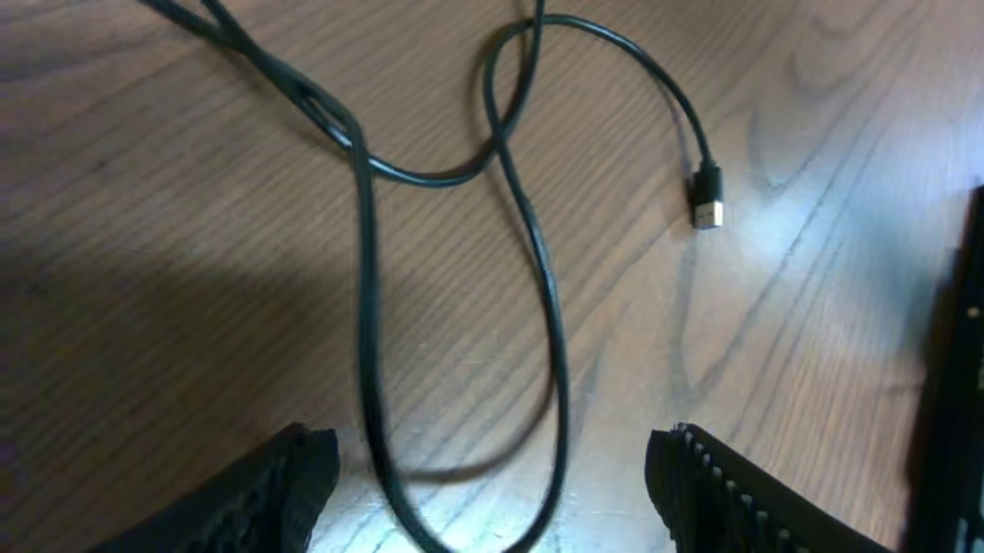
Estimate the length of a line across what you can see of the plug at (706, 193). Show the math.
Physical size ~ 3.4 cm
Endpoints: (706, 160), (708, 228)
Apparent size = sqrt((708 - 706)**2 + (228 - 160)**2) = 68 px
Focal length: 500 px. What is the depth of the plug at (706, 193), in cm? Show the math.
Depth = focal length * physical size / apparent size = 500 * 3.4 / 68 = 25.0 cm
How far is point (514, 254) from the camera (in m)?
0.202
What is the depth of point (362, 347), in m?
0.165
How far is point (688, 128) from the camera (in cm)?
27.0
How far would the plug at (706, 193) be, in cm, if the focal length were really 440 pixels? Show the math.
Depth = focal length * physical size / apparent size = 440 * 3.4 / 68 = 22.0 cm
